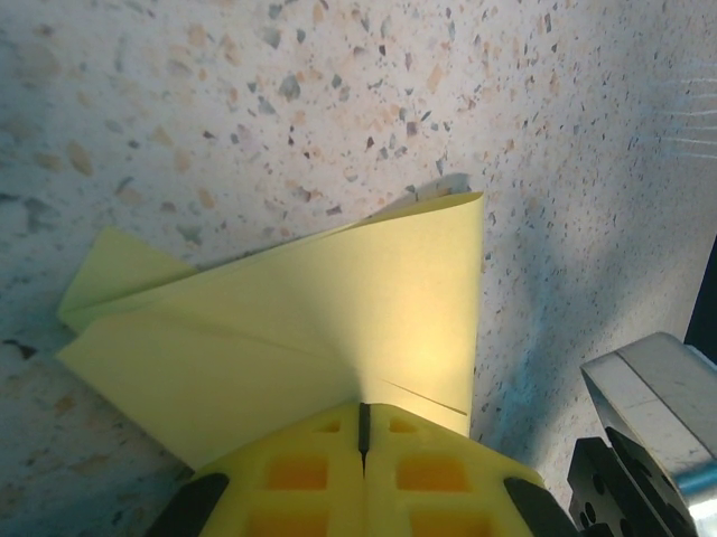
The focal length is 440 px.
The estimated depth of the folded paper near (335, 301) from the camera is 80 mm.
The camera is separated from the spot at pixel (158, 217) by 56 mm.
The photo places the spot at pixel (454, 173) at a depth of 99 mm.
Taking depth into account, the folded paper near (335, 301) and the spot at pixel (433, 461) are 31 mm apart.
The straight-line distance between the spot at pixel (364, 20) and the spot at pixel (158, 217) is 46 mm.
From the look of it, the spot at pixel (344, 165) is 75 mm from the camera.
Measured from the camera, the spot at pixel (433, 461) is 70 mm away.
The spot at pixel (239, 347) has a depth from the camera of 68 mm.
